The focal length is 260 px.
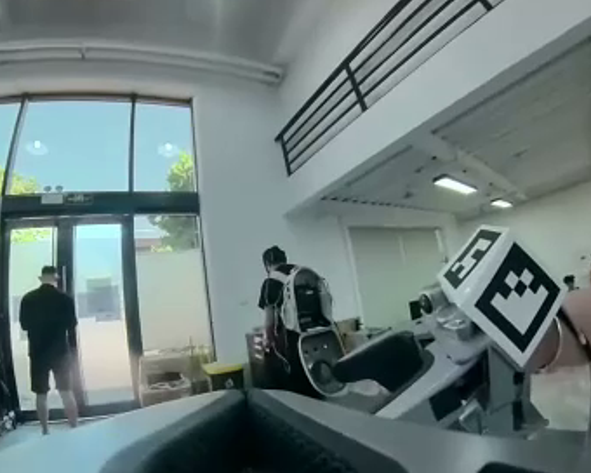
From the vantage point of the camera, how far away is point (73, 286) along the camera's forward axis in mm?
2826

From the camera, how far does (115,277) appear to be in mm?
3191

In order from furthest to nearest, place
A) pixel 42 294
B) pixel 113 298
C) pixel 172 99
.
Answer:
pixel 172 99
pixel 113 298
pixel 42 294

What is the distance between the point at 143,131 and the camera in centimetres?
391.9

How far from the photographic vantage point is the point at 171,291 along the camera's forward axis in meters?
3.51

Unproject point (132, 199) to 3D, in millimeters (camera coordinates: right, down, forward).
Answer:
(-2456, -628, 3535)

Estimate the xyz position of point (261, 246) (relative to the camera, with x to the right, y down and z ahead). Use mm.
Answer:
(-529, 147, 4103)

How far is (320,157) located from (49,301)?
4.22m

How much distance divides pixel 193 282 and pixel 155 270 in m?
0.61

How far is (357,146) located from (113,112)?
4044 millimetres

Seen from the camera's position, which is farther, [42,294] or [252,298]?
[252,298]

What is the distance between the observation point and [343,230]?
16.760ft

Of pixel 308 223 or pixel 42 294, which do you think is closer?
pixel 42 294

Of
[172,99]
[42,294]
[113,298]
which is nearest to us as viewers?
[42,294]

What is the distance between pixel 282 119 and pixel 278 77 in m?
0.92

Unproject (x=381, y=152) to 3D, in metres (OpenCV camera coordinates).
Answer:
(1.126, -1.094, 3.384)

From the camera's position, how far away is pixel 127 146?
3.72 meters

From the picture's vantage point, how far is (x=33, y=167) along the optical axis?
2824 mm

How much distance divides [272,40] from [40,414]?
6.72 meters

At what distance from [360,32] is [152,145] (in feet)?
12.16

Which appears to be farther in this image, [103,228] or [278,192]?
[278,192]

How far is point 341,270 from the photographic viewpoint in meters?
4.87

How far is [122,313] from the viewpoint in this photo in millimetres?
3097
